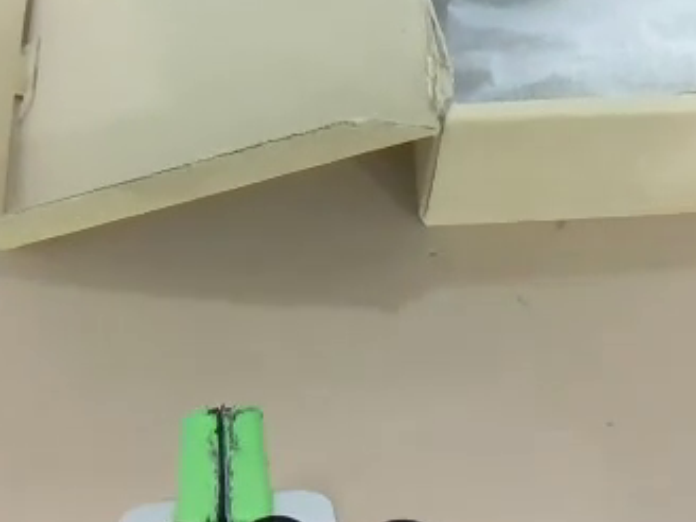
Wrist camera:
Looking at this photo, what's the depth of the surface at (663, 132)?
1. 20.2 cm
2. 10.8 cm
1.

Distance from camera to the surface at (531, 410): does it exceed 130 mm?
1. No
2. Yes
2.

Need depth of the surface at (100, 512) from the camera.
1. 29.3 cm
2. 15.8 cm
1.

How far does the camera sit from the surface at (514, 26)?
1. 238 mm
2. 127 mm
1.

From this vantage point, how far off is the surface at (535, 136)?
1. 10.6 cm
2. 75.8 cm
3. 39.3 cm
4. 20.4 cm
4.

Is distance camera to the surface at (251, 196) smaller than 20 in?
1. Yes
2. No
1.

